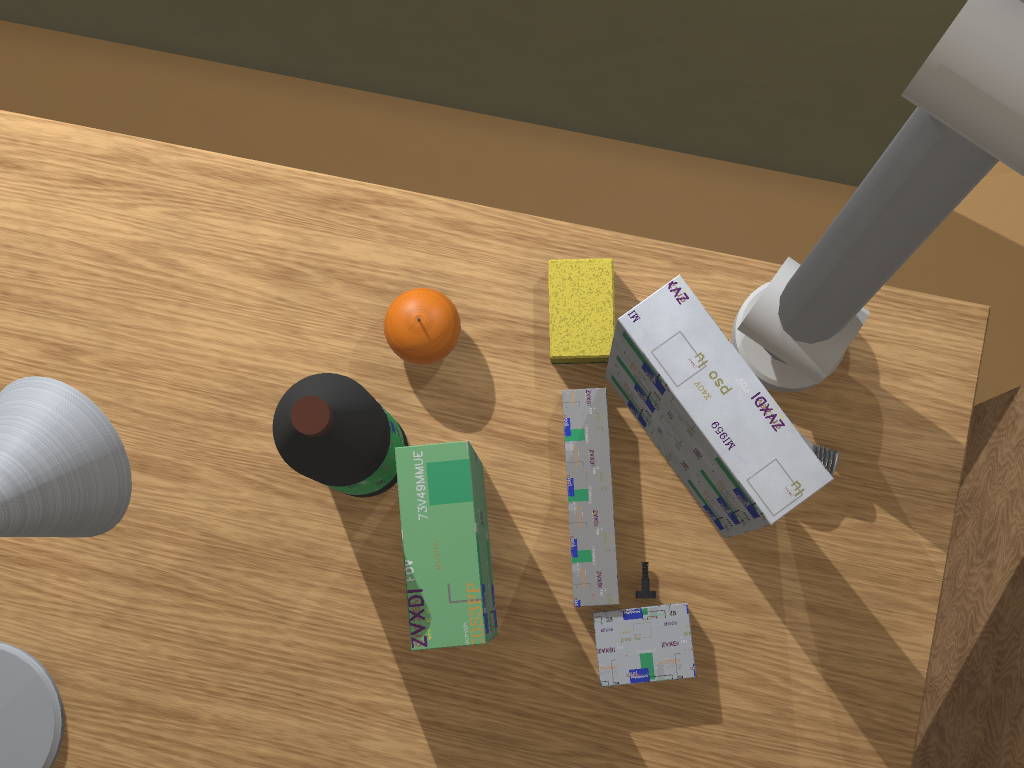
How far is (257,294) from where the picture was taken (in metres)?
1.449

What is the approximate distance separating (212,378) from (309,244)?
16.3 centimetres

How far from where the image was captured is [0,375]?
144.6cm

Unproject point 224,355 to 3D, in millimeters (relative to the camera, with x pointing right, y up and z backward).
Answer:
(-283, 28, -1442)

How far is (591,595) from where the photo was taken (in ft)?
4.470

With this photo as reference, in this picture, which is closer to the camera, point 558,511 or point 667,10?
point 558,511

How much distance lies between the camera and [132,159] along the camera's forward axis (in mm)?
1472

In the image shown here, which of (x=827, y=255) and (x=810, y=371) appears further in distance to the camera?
(x=810, y=371)

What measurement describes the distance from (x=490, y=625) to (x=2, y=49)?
4.667 feet

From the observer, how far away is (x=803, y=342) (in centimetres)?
129.7

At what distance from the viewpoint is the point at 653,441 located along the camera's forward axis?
1.414 meters

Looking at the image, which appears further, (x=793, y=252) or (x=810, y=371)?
(x=793, y=252)

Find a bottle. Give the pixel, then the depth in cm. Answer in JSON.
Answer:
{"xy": [338, 435], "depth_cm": 114.9}

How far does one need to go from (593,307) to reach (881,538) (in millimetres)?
352

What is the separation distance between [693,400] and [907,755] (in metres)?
0.482

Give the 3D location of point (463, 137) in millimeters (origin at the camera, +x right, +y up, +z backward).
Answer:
(-72, 368, -2190)

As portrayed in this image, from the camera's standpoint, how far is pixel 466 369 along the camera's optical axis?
1433mm

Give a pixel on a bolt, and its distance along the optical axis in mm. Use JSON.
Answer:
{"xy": [645, 584], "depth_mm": 1386}

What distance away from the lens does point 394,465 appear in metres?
1.341
